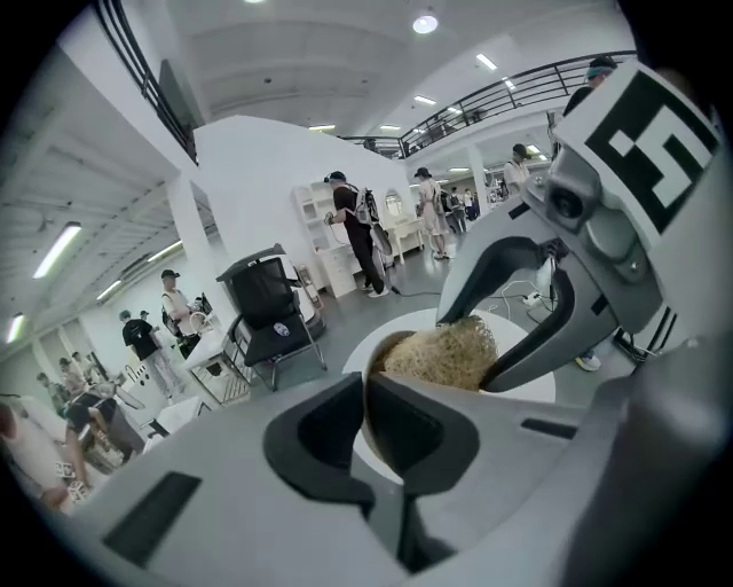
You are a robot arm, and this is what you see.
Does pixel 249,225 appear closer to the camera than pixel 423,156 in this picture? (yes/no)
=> yes
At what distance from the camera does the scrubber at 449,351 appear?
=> 0.10 m
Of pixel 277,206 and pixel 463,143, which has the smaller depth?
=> pixel 277,206
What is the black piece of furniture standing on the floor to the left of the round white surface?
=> A chair with armrests.
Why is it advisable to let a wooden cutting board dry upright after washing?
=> Both sides dry evenly, which helps prevent warping.
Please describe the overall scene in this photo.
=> The photo shows a large, bright indoor space with white walls, ceiling lights and a railed upper level. In the foreground, grey grippers with black fingers are positioned around a tan, fibrous object above a round white surface. Several people, many wearing caps, stand or work at furniture in the background.
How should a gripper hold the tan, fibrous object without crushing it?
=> With a gentle, even squeeze.
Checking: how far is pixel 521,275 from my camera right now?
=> 1.79 m
